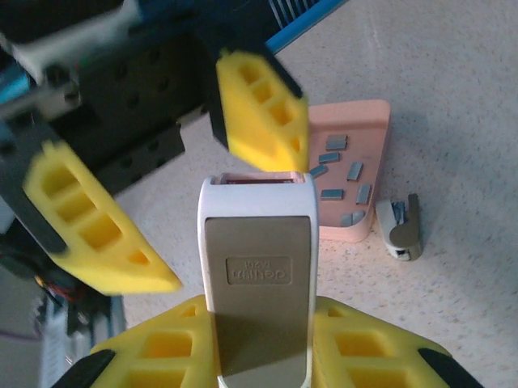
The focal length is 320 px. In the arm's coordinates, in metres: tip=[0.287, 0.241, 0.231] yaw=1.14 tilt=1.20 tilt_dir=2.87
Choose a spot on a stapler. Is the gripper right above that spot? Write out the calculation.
Stapler: at (259, 267)
Going straight down, the gripper lands at: (264, 314)
Offset right in the image ≈ 0.009 m
Offset up in the image ≈ 0.002 m
Image right, in the arm's axes = (cos(yaw), sin(yaw)) = (cos(1.14), sin(1.14)) = (0.418, 0.909)
Image up, in the arm's axes = (-sin(yaw), cos(yaw)) = (-0.909, 0.418)
Move = offset right × image right + offset up × image up = 0.009 × (0.418, 0.909) + 0.002 × (-0.909, 0.418) = (0.002, 0.009) m
New position = tip + move = (0.287, 0.241) + (0.002, 0.009) = (0.289, 0.250) m
Length of the move = √(0.002² + 0.009²) = 0.009 m
Lined up (within 0.02 m)? 0.009 < 0.02, so yes
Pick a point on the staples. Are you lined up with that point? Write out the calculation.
Staples: at (331, 158)
Going straight down, the gripper lands at: (264, 314)
Offset right in the image ≈ 0.013 m
Offset up in the image ≈ 0.272 m
Image right, in the arm's axes = (cos(yaw), sin(yaw)) = (cos(1.14), sin(1.14)) = (0.418, 0.909)
Image up, in the arm's axes = (-sin(yaw), cos(yaw)) = (-0.909, 0.418)
Move = offset right × image right + offset up × image up = 0.013 × (0.418, 0.909) + 0.272 × (-0.909, 0.418) = (-0.242, 0.126) m
New position = tip + move = (0.287, 0.241) + (-0.242, 0.126) = (0.045, 0.367) m
Length of the move = √((-0.242)² + 0.126²) = 0.273 m
Lined up (within 0.02 m)? 0.273 ≥ 0.02, so no
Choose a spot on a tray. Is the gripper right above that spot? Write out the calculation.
Tray: at (368, 121)
Going straight down, the gripper lands at: (264, 314)
Offset right in the image ≈ 0.070 m
Offset up in the image ≈ 0.306 m
Image right, in the arm's axes = (cos(yaw), sin(yaw)) = (cos(1.14), sin(1.14)) = (0.418, 0.909)
Image up, in the arm's axes = (-sin(yaw), cos(yaw)) = (-0.909, 0.418)
Move = offset right × image right + offset up × image up = 0.070 × (0.418, 0.909) + 0.306 × (-0.909, 0.418) = (-0.249, 0.192) m
New position = tip + move = (0.287, 0.241) + (-0.249, 0.192) = (0.038, 0.433) m
Length of the move = √((-0.249)² + 0.192²) = 0.314 m
Lined up (within 0.02 m)? 0.314 ≥ 0.02, so no
